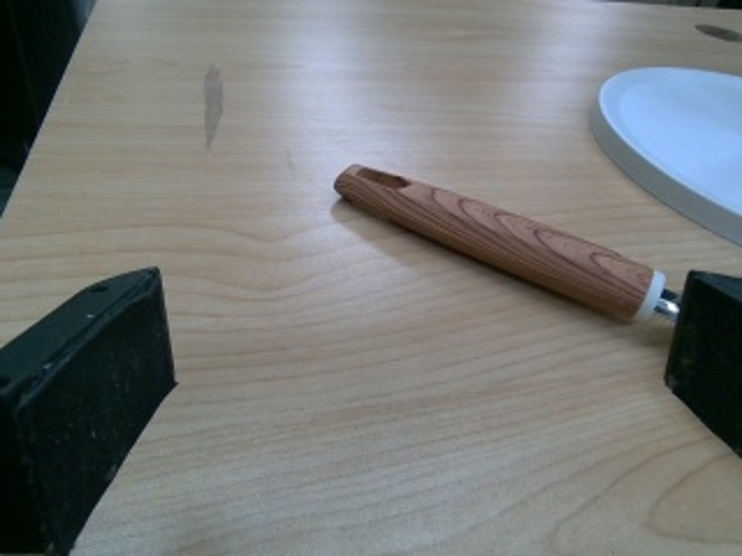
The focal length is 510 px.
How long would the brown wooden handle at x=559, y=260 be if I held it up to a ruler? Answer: 118 mm
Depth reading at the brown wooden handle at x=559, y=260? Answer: 168 mm
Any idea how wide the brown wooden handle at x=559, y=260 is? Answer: 19 mm
